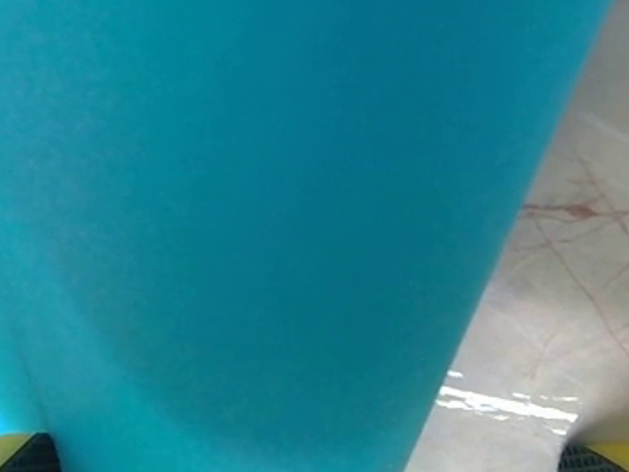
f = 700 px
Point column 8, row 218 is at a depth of 8.4cm.
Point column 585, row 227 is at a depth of 7.1cm.
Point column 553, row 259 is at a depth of 7.4cm.
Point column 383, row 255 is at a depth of 7.3cm.
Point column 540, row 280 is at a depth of 7.6cm.
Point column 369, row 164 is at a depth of 6.7cm.
